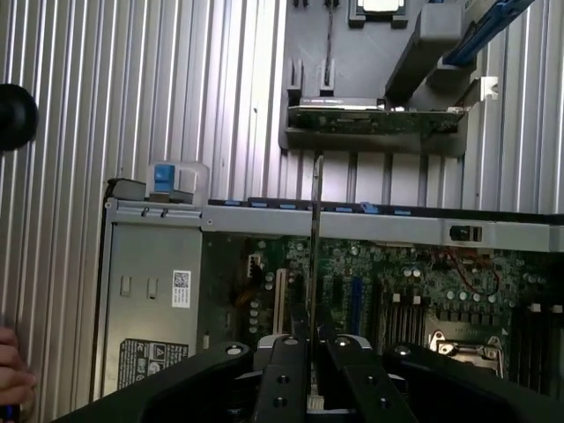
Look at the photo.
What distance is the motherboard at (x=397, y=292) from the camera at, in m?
It's roughly 0.365 m from the lens.
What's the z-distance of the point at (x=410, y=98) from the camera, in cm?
I'd say 38.3 cm.
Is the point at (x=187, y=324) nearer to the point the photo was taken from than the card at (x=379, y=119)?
yes
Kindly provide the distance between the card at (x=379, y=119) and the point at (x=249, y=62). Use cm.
My estimate is 17.6 cm.
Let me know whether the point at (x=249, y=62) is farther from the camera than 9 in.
yes
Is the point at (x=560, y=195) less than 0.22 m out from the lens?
no
